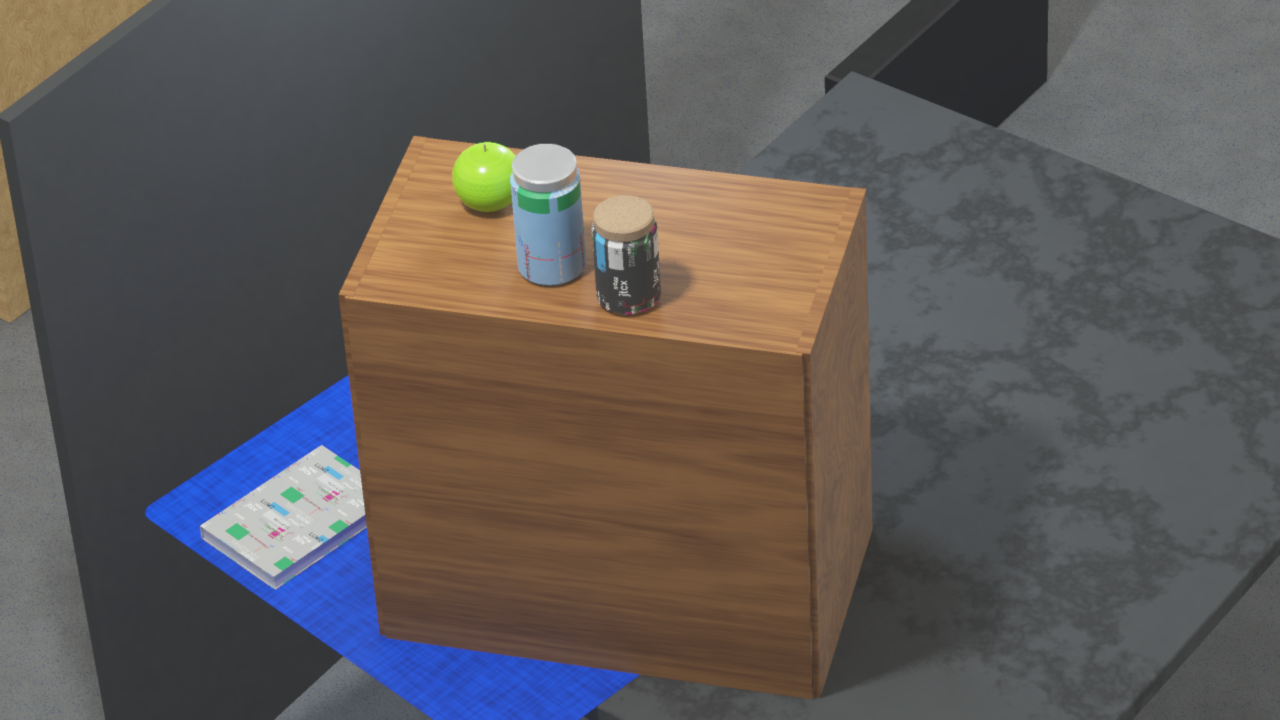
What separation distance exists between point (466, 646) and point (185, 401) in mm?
644

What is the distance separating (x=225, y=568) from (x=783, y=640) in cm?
68.8

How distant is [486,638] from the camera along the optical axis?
4847mm

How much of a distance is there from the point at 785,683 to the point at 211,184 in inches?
38.56

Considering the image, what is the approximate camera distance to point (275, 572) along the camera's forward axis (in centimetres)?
494.9

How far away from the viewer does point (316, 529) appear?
5002 mm

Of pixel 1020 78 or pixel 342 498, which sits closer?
pixel 342 498

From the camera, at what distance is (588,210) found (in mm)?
4659

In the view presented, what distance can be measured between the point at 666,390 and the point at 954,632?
529mm

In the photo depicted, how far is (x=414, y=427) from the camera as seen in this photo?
466.3 cm

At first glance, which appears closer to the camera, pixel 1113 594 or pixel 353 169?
pixel 1113 594

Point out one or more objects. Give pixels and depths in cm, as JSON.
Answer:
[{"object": "book", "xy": [291, 518], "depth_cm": 501.8}]

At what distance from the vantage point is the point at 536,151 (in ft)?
14.802

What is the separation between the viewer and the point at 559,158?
14.765 feet

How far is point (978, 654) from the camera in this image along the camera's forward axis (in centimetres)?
482.3

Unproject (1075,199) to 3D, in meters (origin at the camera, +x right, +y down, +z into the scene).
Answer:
(0.547, -0.202, 5.434)

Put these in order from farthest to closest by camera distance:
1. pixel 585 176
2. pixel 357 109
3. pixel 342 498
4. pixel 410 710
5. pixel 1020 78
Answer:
pixel 1020 78
pixel 410 710
pixel 357 109
pixel 342 498
pixel 585 176

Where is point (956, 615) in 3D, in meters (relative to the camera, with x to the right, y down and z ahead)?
(0.357, 0.288, 4.872)
